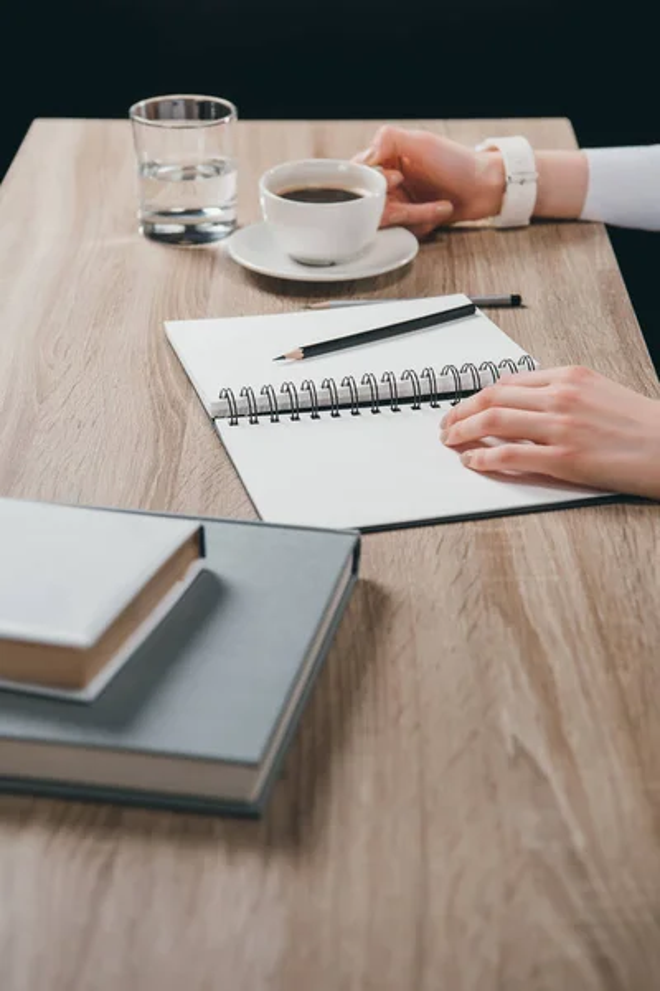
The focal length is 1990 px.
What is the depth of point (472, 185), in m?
1.527
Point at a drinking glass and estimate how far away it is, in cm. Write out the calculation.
Location: (185, 167)
Opposite edges: (180, 96), (190, 243)
Size in pixels = sqrt((190 - 180)^2 + (243 - 96)^2) = 147 px
Real size ≈ 11.1 cm
Depth = focal length * real size / size in pixels = 1990 * 11.1 / 147 = 150.3 cm
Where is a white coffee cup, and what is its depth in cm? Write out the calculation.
Location: (322, 218)
Opposite edges: (261, 207), (381, 212)
Size in pixels = sqrt((381 - 261)^2 + (212 - 207)^2) = 120 px
Real size ≈ 8.7 cm
Depth = focal length * real size / size in pixels = 1990 * 8.7 / 120 = 144.3 cm
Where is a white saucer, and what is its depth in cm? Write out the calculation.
Location: (286, 268)
Opposite edges: (228, 251), (413, 256)
Size in pixels = sqrt((413 - 228)^2 + (256 - 251)^2) = 185 px
Real size ≈ 13.5 cm
Depth = focal length * real size / size in pixels = 1990 * 13.5 / 185 = 145.2 cm
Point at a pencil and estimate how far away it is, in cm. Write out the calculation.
Location: (476, 299)
Opposite edges: (306, 306), (522, 299)
Size in pixels = sqrt((522 - 306)^2 + (306 - 299)^2) = 216 px
Real size ≈ 15.2 cm
Depth = focal length * real size / size in pixels = 1990 * 15.2 / 216 = 140.0 cm
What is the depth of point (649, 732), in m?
1.013
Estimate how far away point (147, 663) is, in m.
1.002
